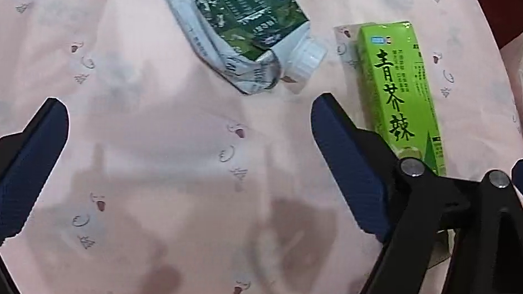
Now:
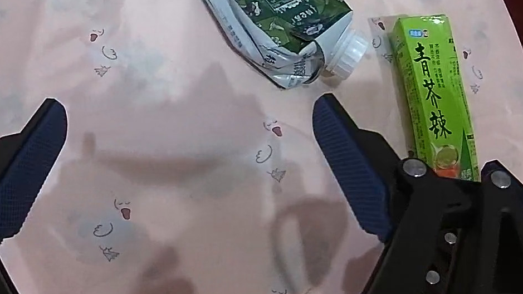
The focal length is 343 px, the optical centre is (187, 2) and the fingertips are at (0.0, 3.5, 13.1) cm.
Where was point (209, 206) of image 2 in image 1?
[181, 205]
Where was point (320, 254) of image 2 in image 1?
[288, 252]
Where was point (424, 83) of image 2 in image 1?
[385, 87]
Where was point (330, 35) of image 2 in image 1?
[286, 44]
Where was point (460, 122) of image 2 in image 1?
[425, 124]
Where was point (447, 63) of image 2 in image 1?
[412, 68]
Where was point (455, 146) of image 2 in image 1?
[419, 148]
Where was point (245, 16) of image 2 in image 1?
[210, 28]
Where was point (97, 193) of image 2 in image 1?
[79, 196]
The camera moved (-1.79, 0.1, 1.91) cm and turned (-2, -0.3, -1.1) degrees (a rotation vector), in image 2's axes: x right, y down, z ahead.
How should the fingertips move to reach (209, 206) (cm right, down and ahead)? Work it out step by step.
Match in image 1: (181, 205)
Lens distortion: too large to triangulate
Estimated depth ≈ 14.8 cm
Right of the camera ≈ 1.1 cm
Down from the camera ≈ 10.1 cm
From the fingertips = (right, down, depth) − fingertips = (1.1, 10.1, 14.8) − (0.0, 3.5, 13.1) = (1.1, 6.6, 1.7) cm
If I closed now, would that point be between the fingertips? no
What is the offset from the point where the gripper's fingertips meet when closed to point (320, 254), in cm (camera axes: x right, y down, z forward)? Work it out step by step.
Match in image 1: (288, 252)
Lens distortion: too large to triangulate
Estimated depth ≈ 13.1 cm
Right of the camera ≈ 6.9 cm
Down from the camera ≈ 13.0 cm
From the fingertips = (right, down, depth) − fingertips = (6.9, 13.0, 13.1) − (0.0, 3.5, 13.1) = (6.9, 9.5, 0.0) cm
If I closed now, would that point be between the fingertips? no
